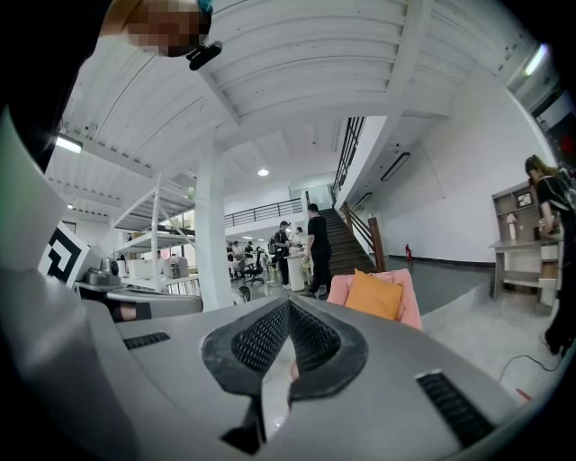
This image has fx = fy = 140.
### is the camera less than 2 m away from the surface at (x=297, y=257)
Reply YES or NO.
NO.

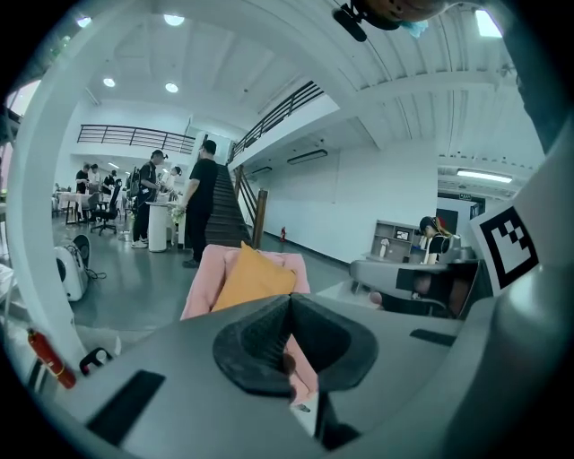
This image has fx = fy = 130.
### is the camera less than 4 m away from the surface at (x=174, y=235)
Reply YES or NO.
YES.

